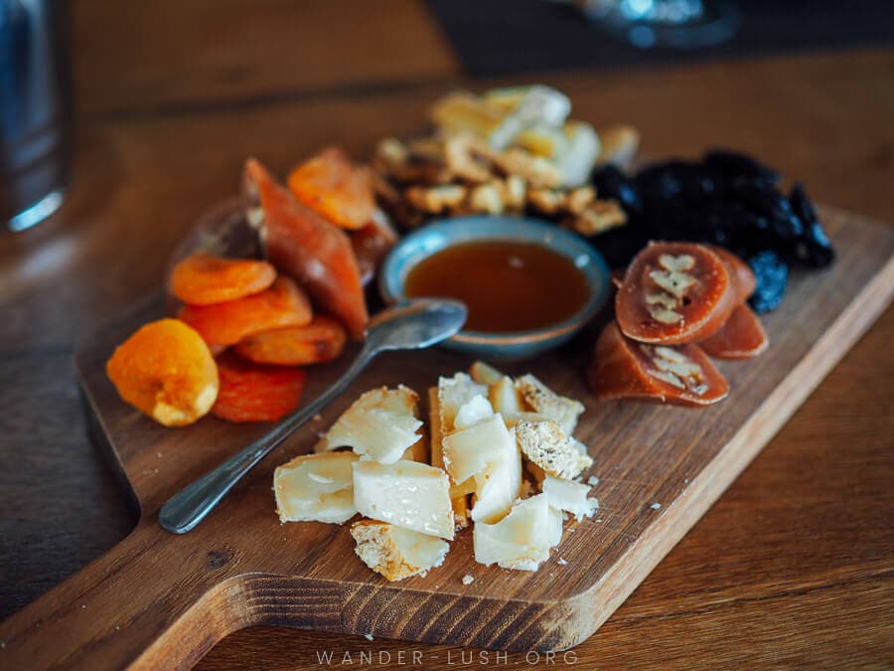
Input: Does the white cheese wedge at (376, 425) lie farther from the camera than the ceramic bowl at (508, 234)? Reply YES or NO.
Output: NO
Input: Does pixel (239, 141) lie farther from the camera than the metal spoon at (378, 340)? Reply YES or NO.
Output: YES
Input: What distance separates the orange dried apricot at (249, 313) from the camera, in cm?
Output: ~49.4 cm
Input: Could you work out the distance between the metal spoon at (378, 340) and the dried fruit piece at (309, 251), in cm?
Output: ~4.2 cm
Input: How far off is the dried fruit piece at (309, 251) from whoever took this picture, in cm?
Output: ~51.4 cm
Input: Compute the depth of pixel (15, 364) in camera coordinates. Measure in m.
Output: ~0.544 m
